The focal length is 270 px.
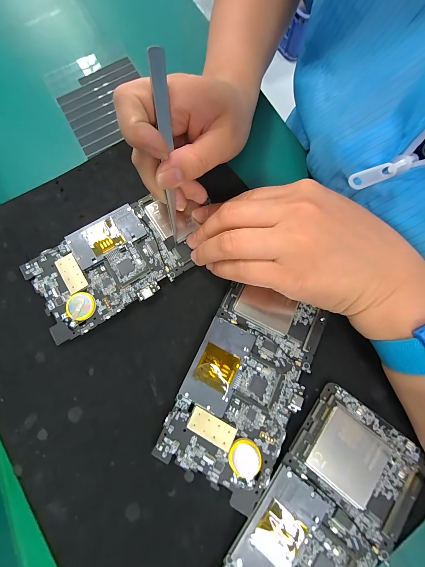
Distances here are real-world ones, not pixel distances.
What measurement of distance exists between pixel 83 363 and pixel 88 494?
0.077 metres

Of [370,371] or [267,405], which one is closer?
[267,405]

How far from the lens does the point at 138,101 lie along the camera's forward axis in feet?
0.435

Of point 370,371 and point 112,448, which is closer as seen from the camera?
point 112,448

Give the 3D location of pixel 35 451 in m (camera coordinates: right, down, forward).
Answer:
(-0.114, 0.105, 0.173)

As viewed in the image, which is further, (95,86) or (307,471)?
(95,86)

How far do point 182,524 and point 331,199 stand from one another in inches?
8.56

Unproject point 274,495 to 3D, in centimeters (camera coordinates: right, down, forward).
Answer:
(3.6, 12.6, 18.2)

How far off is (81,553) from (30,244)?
20.6 cm

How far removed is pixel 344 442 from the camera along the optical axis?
0.192 meters

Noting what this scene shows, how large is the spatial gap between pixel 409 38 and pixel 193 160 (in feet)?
0.494

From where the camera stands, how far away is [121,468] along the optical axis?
0.181 metres

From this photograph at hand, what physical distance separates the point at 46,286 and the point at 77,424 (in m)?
0.098

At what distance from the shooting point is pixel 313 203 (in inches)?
6.06

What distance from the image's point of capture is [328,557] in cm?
18.1

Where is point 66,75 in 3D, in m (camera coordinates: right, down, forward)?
(-0.158, -0.227, 0.250)

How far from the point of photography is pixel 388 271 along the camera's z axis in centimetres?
15.9

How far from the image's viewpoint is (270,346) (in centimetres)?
20.1

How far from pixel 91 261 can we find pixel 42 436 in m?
0.119

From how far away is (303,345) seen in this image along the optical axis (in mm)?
202

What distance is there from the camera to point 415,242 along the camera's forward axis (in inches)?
6.85
